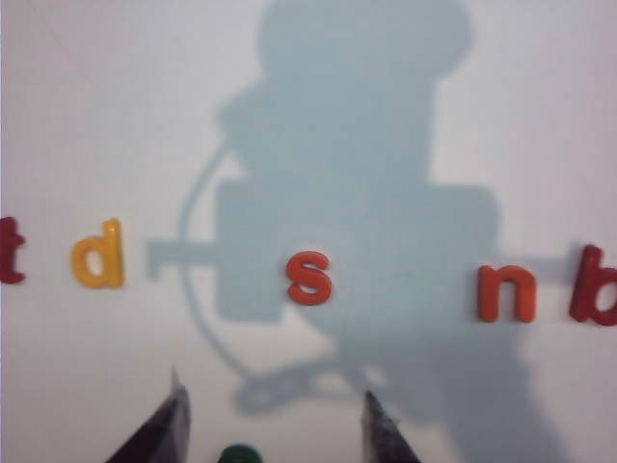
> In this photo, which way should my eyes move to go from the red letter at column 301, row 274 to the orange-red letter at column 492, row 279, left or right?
right
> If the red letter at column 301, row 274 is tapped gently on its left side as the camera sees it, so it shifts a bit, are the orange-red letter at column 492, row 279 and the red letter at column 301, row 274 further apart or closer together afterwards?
closer together
